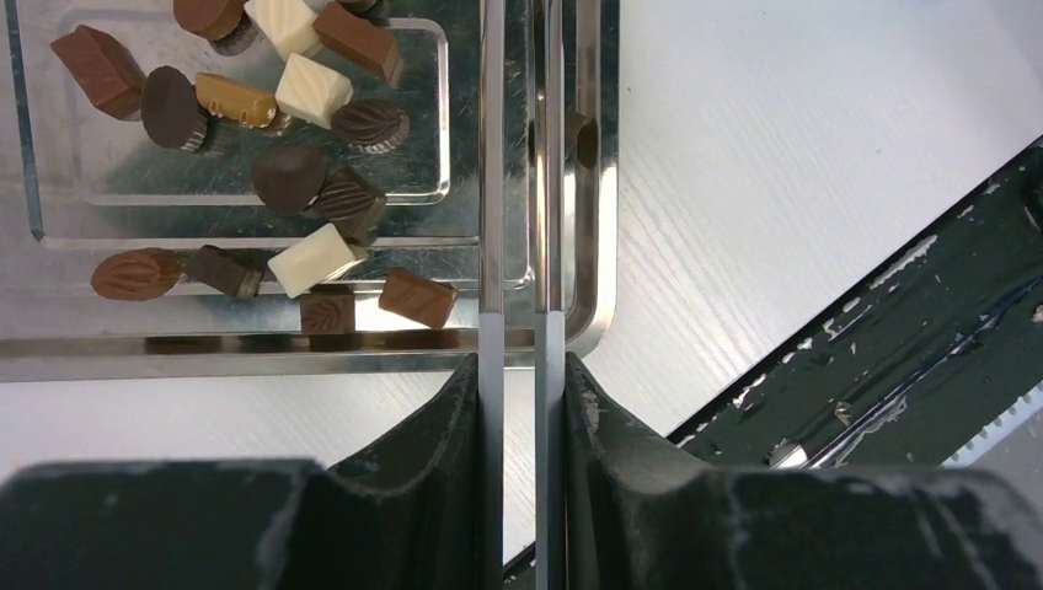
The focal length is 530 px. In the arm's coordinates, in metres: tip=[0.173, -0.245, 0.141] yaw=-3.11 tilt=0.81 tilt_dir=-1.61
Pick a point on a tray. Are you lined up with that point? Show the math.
Tray: at (106, 196)
Where the gripper would land if lowered straight down: (505, 314)
Gap right in the picture ≈ -0.194 m
Gap up in the picture ≈ 0.061 m
Picture right, in the arm's axes = (cos(yaw), sin(yaw)) = (cos(-3.11), sin(-3.11)) = (-1.000, -0.032)
Picture up, in the arm's axes = (-sin(yaw), cos(yaw)) = (0.032, -1.000)
Move = gap right · picture right + gap up · picture up = -0.194 · (-1.000, -0.032) + 0.061 · (0.032, -1.000) = (0.196, -0.055) m
New position = tip + move = (0.173, -0.245) + (0.196, -0.055) = (0.369, -0.300) m
Distance to move = √(0.196² + (-0.055)²) = 0.204 m
Lined up (within 0.02 m)? 0.204 ≥ 0.02, so no
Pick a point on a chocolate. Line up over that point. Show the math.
Chocolate: at (99, 62)
Where the gripper would land if lowered straight down: (505, 314)
Gap right in the picture ≈ -0.179 m
Gap up in the picture ≈ 0.118 m
Picture right, in the arm's axes = (cos(yaw), sin(yaw)) = (cos(-3.11), sin(-3.11)) = (-1.000, -0.032)
Picture up, in the arm's axes = (-sin(yaw), cos(yaw)) = (0.032, -1.000)
Move = gap right · picture right + gap up · picture up = -0.179 · (-1.000, -0.032) + 0.118 · (0.032, -1.000) = (0.183, -0.112) m
New position = tip + move = (0.173, -0.245) + (0.183, -0.112) = (0.356, -0.357) m
Distance to move = √(0.183² + (-0.112)²) = 0.215 m
Already lined up (within 0.02 m)? 0.215 ≥ 0.02, so no
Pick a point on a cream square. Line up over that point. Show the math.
Cream square: at (313, 92)
Where the gripper would land if lowered straight down: (505, 314)
Gap right in the picture ≈ -0.088 m
Gap up in the picture ≈ 0.106 m
Picture right, in the arm's axes = (cos(yaw), sin(yaw)) = (cos(-3.11), sin(-3.11)) = (-1.000, -0.032)
Picture up, in the arm's axes = (-sin(yaw), cos(yaw)) = (0.032, -1.000)
Move = gap right · picture right + gap up · picture up = -0.088 · (-1.000, -0.032) + 0.106 · (0.032, -1.000) = (0.091, -0.103) m
New position = tip + move = (0.173, -0.245) + (0.091, -0.103) = (0.264, -0.348) m
Distance to move = √(0.091² + (-0.103)²) = 0.137 m
Already lined up (within 0.02 m)? 0.137 ≥ 0.02, so no
